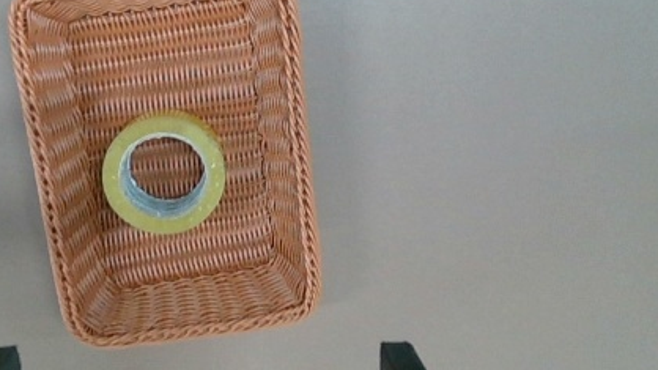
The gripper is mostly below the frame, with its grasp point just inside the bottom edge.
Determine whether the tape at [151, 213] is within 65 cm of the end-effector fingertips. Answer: yes
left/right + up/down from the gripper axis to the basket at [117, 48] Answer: 10.2 cm left / 9.1 cm up
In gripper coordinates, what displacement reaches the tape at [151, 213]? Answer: 6.9 cm left / 6.1 cm down / 40.0 cm forward
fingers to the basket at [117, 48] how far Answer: 44.3 cm
